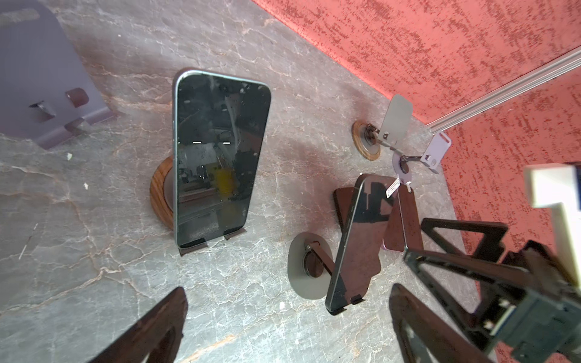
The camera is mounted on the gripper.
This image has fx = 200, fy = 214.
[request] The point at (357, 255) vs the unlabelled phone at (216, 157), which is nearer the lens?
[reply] The unlabelled phone at (216, 157).
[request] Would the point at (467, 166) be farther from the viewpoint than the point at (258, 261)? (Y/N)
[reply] Y.
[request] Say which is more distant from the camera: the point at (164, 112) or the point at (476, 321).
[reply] The point at (164, 112).
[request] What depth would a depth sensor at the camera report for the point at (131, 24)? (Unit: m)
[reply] About 0.253 metres.
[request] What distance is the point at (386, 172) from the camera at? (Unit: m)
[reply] About 0.490 metres.
